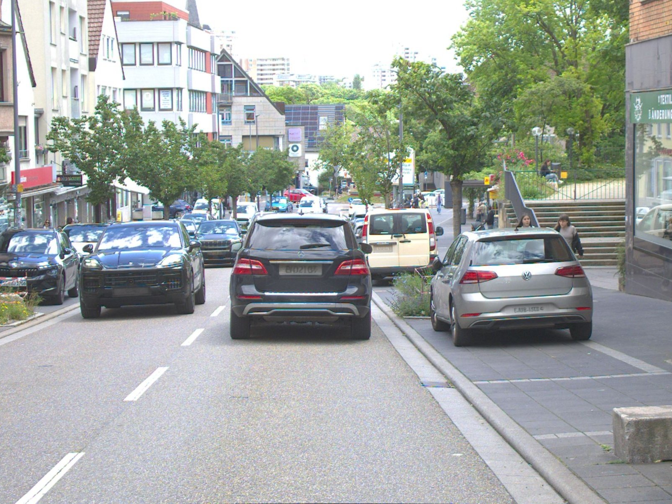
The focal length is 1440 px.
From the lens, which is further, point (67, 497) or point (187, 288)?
point (187, 288)

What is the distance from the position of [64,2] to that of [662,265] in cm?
4033

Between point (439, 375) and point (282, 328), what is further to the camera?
point (282, 328)

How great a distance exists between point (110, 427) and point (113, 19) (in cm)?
6434

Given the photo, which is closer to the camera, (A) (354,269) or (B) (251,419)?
(B) (251,419)

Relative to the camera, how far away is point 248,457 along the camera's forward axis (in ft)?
32.6

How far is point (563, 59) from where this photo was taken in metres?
69.3

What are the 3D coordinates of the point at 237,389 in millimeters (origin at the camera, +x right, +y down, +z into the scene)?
(-951, 1327, 13962)

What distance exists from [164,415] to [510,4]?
5775 centimetres

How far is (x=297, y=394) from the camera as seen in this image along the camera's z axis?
1361 centimetres

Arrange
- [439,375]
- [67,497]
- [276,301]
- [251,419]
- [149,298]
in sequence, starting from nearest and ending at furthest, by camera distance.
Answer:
[67,497] < [251,419] < [439,375] < [276,301] < [149,298]

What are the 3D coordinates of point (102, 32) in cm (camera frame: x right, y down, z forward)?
(-1155, -1076, 7099)

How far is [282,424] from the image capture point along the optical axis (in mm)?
11551

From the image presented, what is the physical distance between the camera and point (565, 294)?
57.6ft

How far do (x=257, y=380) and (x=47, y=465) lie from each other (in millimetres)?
5457

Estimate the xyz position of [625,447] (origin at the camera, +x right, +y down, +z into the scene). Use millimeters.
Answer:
(1882, 1265, 9384)

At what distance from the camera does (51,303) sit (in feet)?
85.6

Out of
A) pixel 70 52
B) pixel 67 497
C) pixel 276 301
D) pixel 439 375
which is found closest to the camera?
pixel 67 497

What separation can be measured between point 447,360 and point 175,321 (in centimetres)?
879

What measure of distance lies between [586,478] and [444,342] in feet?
34.8

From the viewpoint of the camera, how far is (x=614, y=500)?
8.18 meters

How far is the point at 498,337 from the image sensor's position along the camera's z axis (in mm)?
18001

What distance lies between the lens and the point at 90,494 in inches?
332
